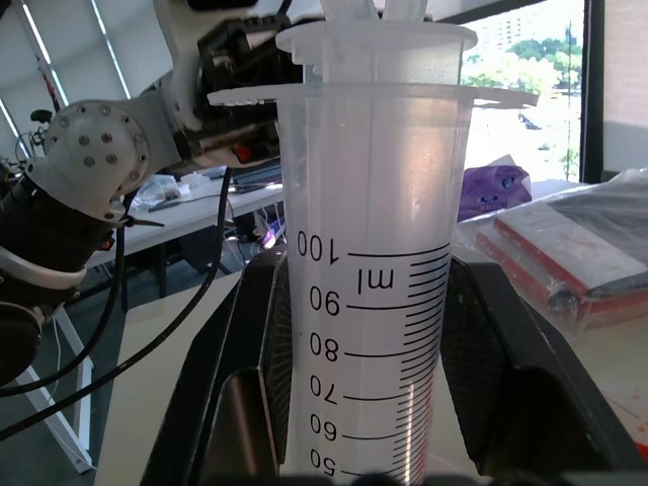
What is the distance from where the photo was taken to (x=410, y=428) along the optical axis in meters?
0.087

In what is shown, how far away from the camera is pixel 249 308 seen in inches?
2.76

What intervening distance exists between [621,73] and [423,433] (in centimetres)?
103.6

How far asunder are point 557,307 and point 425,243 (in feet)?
1.249

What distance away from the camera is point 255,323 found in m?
0.067

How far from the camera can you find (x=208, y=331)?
0.067 meters

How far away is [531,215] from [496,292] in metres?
0.473

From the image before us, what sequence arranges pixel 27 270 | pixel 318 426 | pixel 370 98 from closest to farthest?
pixel 370 98, pixel 318 426, pixel 27 270

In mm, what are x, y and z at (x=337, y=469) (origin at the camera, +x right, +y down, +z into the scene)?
(4, 50, 87)

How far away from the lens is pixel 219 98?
0.249 ft

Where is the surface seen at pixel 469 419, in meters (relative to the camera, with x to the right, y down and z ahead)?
(0.027, 0.032, 0.072)

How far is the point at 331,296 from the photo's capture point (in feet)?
0.237

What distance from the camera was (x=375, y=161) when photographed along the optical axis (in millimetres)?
64

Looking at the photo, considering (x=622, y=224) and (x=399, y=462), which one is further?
(x=622, y=224)

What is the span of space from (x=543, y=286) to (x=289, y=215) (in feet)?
1.330

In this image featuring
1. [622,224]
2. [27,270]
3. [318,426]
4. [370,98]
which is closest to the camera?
[370,98]

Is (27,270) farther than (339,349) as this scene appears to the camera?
Yes

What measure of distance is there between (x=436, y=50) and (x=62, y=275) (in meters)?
0.268

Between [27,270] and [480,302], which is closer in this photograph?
[480,302]

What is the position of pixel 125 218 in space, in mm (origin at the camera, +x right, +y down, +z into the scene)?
(-133, -17, 273)

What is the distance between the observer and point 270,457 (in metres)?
0.065

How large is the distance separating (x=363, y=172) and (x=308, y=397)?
49 mm

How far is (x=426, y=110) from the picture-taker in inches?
2.48
